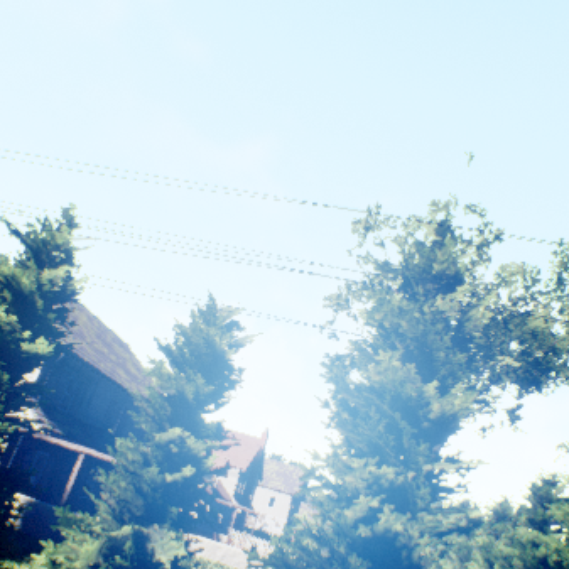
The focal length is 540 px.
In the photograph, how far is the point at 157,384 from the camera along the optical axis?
13.5 meters

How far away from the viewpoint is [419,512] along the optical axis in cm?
1111

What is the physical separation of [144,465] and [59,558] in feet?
8.47

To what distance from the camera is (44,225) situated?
1640cm

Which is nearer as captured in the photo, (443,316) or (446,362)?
(446,362)

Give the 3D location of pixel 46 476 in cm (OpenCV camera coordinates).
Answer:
(-1077, 879, 2341)

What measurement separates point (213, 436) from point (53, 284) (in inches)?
286

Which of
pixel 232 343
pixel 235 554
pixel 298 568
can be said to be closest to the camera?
pixel 298 568

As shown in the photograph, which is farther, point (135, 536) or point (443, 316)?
point (443, 316)

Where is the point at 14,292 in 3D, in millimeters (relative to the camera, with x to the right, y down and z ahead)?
(-7607, 332, 15150)

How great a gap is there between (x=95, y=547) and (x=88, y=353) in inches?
632

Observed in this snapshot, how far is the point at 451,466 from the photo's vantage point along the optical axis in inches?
432

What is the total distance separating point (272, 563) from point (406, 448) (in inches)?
153

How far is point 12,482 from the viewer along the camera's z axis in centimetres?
1410

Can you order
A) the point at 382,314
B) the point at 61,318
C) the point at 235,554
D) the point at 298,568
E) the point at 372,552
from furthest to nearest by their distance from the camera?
the point at 235,554 → the point at 61,318 → the point at 382,314 → the point at 298,568 → the point at 372,552

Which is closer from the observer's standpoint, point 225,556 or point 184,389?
point 184,389

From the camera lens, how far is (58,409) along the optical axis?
77.1 feet

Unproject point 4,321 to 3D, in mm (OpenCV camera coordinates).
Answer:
(-7623, 1095, 14543)

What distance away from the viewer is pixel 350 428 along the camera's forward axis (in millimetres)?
11755

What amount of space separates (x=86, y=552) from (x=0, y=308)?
22.2 feet

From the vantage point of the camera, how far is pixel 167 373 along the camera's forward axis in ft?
41.7

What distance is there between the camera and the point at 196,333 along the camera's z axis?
43.8 ft

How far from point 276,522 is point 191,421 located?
64030mm
